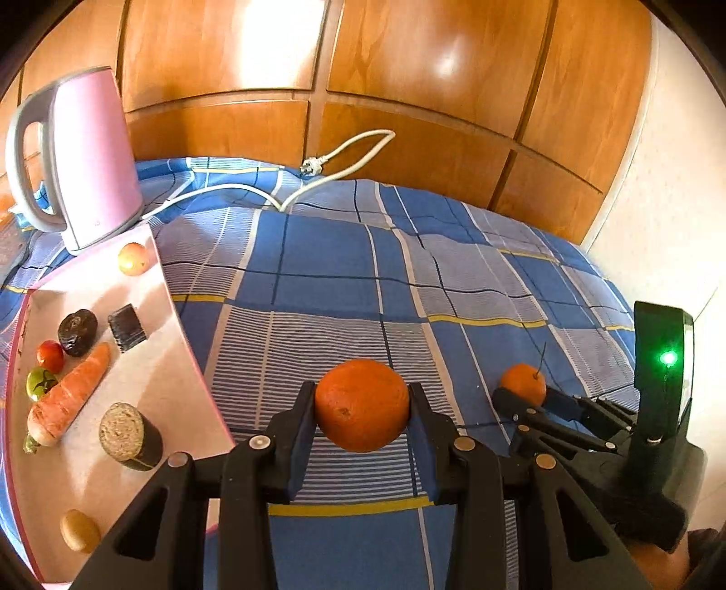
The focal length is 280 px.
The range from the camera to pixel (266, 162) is 40.3 centimeters.
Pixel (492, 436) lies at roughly 17.1 centimeters from the camera.
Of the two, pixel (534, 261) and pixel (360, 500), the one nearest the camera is pixel (360, 500).
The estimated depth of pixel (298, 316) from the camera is 22.2 centimeters.
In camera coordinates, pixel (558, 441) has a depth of 10.7 centimeters.
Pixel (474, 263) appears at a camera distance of 33.7 centimeters.
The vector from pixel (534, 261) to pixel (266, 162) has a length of 47.9 centimeters.
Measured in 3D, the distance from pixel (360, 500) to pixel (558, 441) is 11.2 centimeters.
